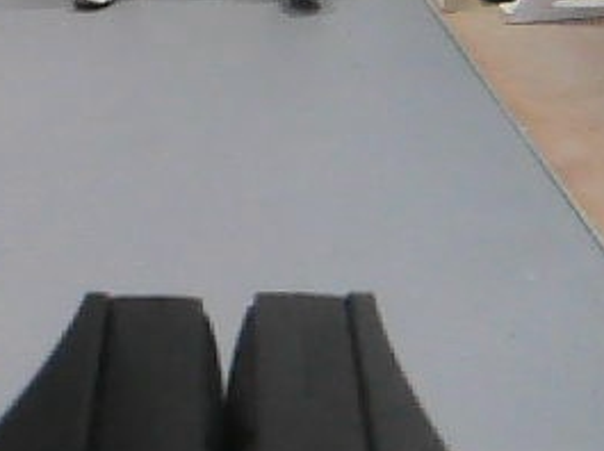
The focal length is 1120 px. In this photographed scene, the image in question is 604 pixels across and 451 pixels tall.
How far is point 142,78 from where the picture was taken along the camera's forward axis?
2712 mm

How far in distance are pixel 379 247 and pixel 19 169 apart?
2.590ft

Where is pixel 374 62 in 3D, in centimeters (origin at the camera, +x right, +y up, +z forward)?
(18.1, 40.2, 276.5)

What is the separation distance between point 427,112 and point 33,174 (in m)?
0.870

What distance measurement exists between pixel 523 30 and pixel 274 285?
1.364m

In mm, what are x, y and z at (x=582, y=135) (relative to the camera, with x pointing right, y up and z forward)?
(573, 187, 2341)

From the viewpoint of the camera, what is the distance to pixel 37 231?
6.754ft

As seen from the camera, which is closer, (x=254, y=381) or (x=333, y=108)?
(x=254, y=381)

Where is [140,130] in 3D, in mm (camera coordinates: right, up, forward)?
(-356, 206, 2447)

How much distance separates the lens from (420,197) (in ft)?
7.047

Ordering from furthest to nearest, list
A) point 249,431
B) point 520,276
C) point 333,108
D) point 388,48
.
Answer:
point 388,48 > point 333,108 > point 520,276 > point 249,431

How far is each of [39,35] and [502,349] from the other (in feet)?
5.916

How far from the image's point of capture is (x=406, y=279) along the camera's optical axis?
189.4 cm

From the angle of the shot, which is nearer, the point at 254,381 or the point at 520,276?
the point at 254,381

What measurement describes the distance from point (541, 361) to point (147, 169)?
3.041ft

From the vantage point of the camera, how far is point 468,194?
215.3 centimetres

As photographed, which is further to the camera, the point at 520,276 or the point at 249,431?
the point at 520,276

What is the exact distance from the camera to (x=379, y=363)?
0.117 m

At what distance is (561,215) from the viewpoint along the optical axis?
2.075 meters

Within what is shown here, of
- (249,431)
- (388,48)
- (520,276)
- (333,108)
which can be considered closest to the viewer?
(249,431)

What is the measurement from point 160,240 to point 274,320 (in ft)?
6.303

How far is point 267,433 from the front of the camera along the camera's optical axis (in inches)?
4.00

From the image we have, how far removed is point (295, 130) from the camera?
242.8 centimetres
